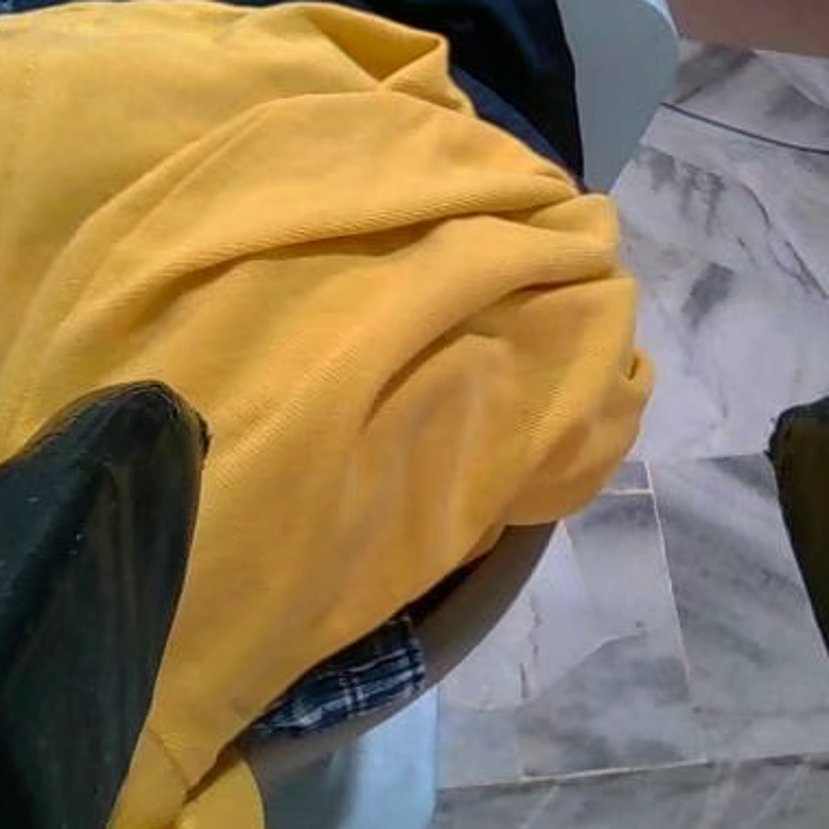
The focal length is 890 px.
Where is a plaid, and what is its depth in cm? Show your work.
Position in the image: (379, 670)
Edge pixels: (278, 736), (418, 647)
Span in pixels = sqrt((418 - 278)^2 + (736 - 647)^2) = 166 px
Real span: about 4.3 cm
Depth = focal length * real span / span in pixels = 890 * 4.3 / 166 = 23.1 cm
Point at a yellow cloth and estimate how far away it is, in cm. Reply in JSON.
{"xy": [257, 211], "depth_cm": 19.8}
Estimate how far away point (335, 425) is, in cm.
19.0
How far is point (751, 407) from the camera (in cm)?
120.5
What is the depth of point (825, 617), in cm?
9.4
